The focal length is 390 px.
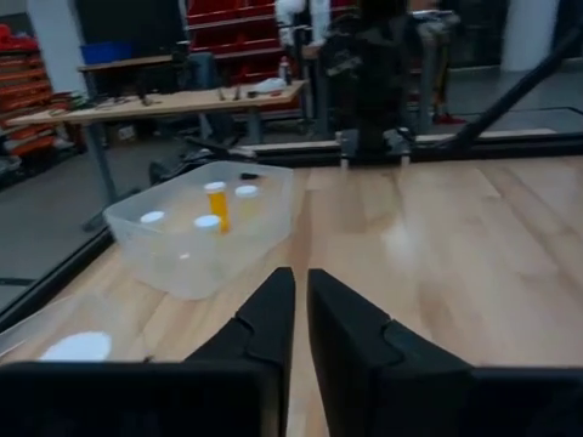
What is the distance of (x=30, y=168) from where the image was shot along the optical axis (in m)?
4.421

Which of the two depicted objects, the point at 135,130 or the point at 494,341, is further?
the point at 135,130

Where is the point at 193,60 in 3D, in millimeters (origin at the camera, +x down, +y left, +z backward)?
(-1210, 750, -2966)

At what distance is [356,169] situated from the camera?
0.737 m

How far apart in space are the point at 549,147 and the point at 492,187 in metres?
0.197

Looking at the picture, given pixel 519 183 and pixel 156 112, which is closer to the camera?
pixel 519 183

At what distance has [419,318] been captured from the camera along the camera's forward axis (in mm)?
351

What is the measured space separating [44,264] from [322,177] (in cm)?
253.3

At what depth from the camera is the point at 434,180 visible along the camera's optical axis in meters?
0.659

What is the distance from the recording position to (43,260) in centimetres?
259.0

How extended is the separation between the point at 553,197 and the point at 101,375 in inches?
25.62

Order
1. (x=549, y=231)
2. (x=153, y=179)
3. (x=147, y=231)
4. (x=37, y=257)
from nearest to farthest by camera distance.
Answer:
1. (x=147, y=231)
2. (x=549, y=231)
3. (x=153, y=179)
4. (x=37, y=257)

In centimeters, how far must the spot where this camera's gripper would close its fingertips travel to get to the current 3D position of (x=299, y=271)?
32.3

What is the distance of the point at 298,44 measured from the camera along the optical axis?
2.555 metres

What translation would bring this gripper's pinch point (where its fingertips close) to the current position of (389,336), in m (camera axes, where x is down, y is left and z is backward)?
(0.000, -0.013, 0.041)

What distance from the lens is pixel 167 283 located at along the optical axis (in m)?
0.406

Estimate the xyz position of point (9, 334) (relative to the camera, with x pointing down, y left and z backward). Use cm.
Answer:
(11.0, 26.9, -35.5)

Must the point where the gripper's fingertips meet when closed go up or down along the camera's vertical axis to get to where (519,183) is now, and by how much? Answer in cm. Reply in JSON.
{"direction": "up", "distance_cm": 7.3}

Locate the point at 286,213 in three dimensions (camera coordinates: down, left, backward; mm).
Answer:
(-7, 8, -492)

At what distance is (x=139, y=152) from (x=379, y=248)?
431.3 centimetres

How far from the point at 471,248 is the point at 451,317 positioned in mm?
130

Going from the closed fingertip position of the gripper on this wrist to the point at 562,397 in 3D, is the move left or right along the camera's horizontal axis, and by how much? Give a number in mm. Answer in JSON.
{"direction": "right", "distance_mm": 21}

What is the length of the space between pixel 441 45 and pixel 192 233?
0.420 meters

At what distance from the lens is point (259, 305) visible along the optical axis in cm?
8.0

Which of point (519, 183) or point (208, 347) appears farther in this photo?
point (519, 183)

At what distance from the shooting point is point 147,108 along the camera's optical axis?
7.487 feet

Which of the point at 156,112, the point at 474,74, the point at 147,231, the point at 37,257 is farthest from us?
the point at 474,74
